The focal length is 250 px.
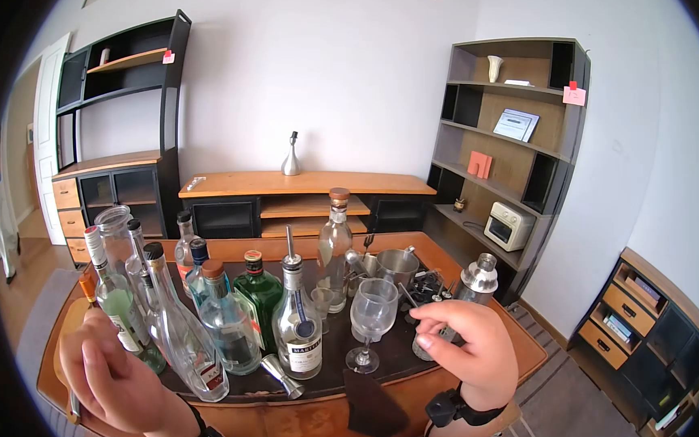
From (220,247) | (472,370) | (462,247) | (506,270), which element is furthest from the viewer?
(462,247)

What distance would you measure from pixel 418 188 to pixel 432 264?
1.125 m

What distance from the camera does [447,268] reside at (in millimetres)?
804

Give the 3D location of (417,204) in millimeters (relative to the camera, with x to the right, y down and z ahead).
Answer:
(536, -115, 1911)

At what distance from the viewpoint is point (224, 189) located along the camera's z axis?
1353 millimetres

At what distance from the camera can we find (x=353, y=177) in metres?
1.811

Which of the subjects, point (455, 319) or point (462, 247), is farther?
point (462, 247)

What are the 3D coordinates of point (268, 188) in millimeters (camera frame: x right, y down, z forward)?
(-517, -192, 1515)

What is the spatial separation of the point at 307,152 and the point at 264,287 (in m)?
1.485

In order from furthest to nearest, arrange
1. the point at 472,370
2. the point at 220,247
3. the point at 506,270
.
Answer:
the point at 506,270 → the point at 220,247 → the point at 472,370

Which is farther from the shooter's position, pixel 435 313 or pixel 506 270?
pixel 506 270

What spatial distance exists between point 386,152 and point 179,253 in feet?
5.264

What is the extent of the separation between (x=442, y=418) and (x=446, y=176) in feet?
6.889

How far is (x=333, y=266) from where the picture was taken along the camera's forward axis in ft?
1.742

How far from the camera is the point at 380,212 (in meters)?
1.802

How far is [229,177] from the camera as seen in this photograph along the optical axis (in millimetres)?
1474

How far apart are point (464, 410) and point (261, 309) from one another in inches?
13.29

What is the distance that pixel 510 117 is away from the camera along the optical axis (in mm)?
1516

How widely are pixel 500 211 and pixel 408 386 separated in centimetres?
152.2

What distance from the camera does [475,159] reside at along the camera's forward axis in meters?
1.846

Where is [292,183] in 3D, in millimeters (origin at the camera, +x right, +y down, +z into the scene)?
(-387, -237, 1651)

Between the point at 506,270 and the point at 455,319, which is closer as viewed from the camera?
the point at 455,319

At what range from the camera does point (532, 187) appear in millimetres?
1232
